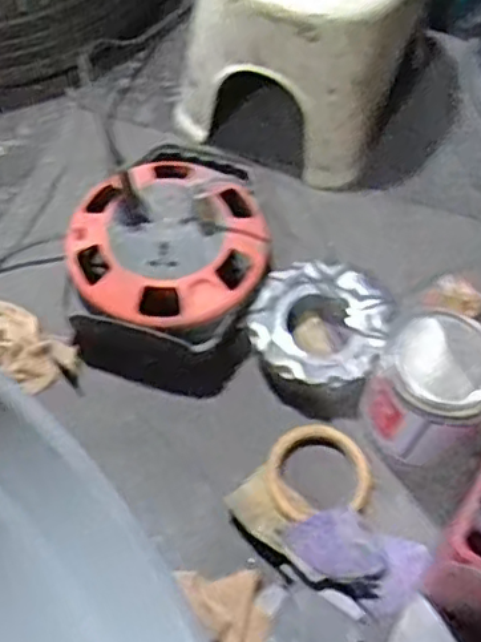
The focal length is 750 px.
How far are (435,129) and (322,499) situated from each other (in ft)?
1.641

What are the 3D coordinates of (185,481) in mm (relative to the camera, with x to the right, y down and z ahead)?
(-52, 150, 718)

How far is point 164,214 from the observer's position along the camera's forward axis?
750mm

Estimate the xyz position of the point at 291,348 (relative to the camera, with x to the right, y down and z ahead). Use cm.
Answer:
(4.9, 2.7, 73.9)

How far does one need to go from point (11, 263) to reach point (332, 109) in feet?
1.251

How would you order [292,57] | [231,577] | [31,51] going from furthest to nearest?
1. [31,51]
2. [292,57]
3. [231,577]

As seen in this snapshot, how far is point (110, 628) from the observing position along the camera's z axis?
544 millimetres

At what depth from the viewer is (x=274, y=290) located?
75.3 centimetres

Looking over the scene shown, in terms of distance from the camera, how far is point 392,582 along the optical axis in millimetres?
666

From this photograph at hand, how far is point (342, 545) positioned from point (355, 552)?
0.012 metres

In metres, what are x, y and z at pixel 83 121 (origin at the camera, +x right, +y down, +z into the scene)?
(-0.192, -0.243, 0.898)

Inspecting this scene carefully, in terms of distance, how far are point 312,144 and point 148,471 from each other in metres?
0.391

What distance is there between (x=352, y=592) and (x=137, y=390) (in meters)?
0.268

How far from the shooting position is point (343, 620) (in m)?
0.637

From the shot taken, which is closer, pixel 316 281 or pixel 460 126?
pixel 316 281

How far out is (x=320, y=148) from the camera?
0.825 m

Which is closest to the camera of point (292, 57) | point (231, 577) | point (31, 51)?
point (231, 577)

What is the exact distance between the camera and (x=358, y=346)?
73.8 cm

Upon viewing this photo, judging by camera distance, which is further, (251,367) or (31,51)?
(31,51)

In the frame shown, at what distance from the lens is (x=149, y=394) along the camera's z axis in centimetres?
74.9

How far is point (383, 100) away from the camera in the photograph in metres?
0.818

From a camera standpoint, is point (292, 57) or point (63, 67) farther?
point (63, 67)

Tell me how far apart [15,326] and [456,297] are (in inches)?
17.75
